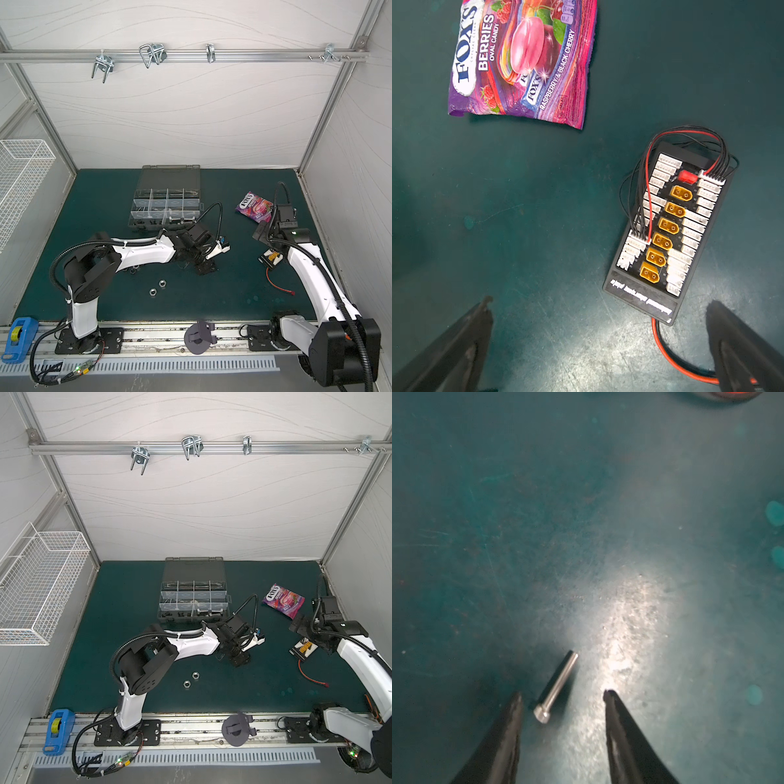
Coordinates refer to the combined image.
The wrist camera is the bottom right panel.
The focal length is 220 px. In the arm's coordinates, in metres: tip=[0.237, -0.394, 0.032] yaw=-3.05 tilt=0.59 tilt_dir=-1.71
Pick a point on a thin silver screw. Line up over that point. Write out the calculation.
Thin silver screw: at (555, 687)
Going straight down, the gripper lands at: (555, 690)
Gap right in the picture: about 0.000 m
Gap up in the picture: about 0.001 m
Picture right, in the arm's axes = (cos(yaw), sin(yaw)) = (cos(-3.05), sin(-3.05)) = (-0.996, -0.091)
Picture up, in the arm's axes = (-sin(yaw), cos(yaw)) = (0.091, -0.996)
Move = gap right * picture right + gap up * picture up = 0.000 * (-0.996, -0.091) + 0.001 * (0.091, -0.996) = (0.000, -0.001) m
New position = tip + move = (0.237, -0.394) + (0.000, -0.001) = (0.237, -0.395) m
Length of the move = sqrt(0.000^2 + (-0.001)^2) = 0.001 m
Lined up before the move (within 0.02 m)? 0.001 < 0.02, so yes
